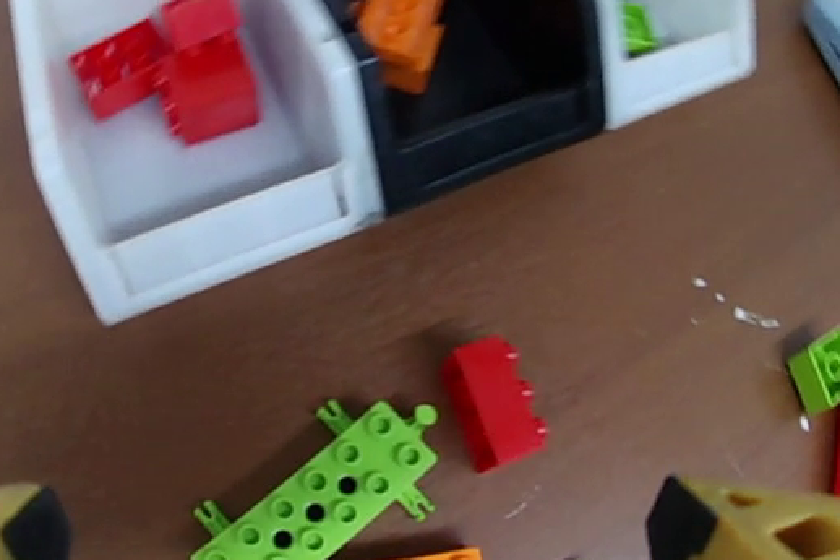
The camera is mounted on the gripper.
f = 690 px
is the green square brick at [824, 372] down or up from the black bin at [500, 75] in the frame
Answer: down
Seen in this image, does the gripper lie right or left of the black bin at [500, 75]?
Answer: left
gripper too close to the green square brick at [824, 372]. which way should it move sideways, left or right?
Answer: left
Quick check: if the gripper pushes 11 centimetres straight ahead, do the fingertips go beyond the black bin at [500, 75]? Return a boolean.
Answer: false
